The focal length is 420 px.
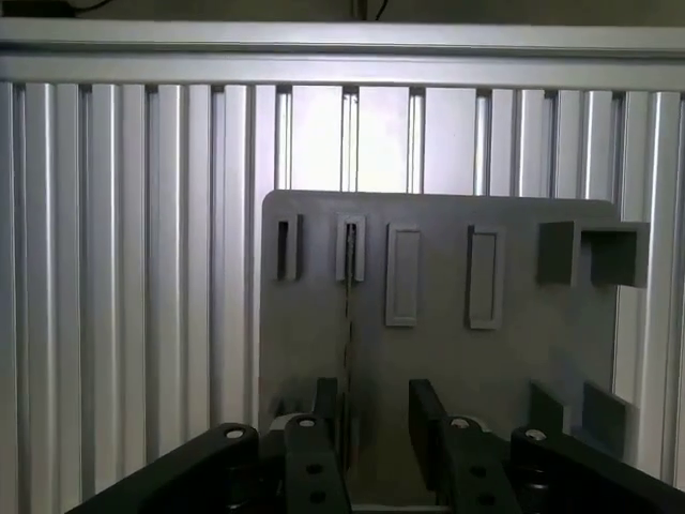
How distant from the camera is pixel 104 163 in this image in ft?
0.83

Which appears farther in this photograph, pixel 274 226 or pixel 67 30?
pixel 67 30

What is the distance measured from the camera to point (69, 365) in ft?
0.85

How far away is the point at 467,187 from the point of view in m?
0.25

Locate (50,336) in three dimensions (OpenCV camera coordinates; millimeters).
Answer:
(-180, 46, 258)

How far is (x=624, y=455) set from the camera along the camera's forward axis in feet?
0.69

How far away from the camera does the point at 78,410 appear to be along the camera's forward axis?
0.26m

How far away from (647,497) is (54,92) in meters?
0.32

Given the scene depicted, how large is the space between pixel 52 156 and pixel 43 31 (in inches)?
2.91

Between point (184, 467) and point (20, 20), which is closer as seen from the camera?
point (184, 467)

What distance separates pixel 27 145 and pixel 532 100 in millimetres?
306

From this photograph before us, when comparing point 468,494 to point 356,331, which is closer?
point 468,494

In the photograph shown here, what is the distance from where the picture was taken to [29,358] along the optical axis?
0.26 m

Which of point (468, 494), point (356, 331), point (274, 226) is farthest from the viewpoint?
point (356, 331)

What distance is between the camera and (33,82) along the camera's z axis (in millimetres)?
253

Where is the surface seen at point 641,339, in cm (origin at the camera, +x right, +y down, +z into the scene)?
(18.2, 4.8, 25.3)

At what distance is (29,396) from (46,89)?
0.621 ft

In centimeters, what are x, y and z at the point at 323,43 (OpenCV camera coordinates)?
(-1.1, -12.9, 24.7)

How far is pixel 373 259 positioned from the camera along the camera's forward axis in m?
0.24

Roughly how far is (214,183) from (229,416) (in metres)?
0.14

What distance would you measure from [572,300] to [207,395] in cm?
22.5

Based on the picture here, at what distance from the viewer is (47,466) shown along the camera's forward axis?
0.853ft

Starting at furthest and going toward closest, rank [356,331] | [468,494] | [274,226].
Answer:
[356,331]
[274,226]
[468,494]
